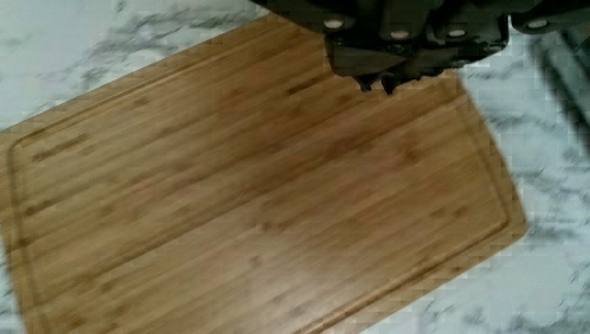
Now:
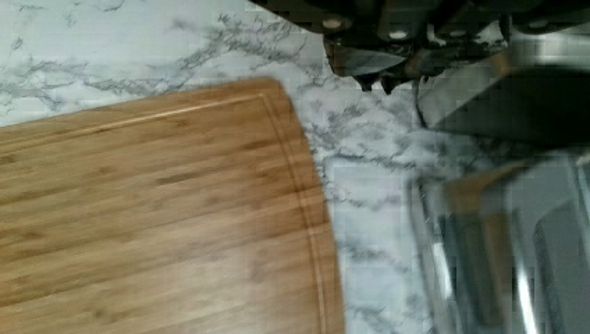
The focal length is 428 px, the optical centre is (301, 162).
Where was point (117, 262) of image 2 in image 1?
[272, 173]
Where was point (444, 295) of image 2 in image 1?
out of view
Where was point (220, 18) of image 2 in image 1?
out of view
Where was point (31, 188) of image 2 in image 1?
[171, 123]
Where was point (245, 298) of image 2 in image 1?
[406, 181]
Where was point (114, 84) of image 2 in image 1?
[218, 21]
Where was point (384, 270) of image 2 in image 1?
[533, 132]
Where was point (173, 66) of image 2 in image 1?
out of view
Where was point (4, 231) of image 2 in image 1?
[156, 168]
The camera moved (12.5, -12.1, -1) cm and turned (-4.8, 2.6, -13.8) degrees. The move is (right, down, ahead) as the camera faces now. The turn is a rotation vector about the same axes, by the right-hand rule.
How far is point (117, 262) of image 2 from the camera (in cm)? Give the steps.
Match in image 1: (272, 173)
Lens distortion: small
Corrected for the turn = (272, 173) rotated by (4.8, -2.6, 13.8) degrees = (255, 128)
Shift in x = 255 - 117 = 138 px
Pixels from centre = 255 - 301 = -46 px
Depth = (focal length · move right - pixels from centre · move ahead) / shift = (428 · 12.5 - (-46) · (-1)) / 138 = (5350 - 46) / 138 = 5304 / 138 = 38.4 cm
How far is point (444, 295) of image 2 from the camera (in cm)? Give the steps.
Match in image 1: out of view, so can't triangulate
Estimated depth ≈ 39.4 cm
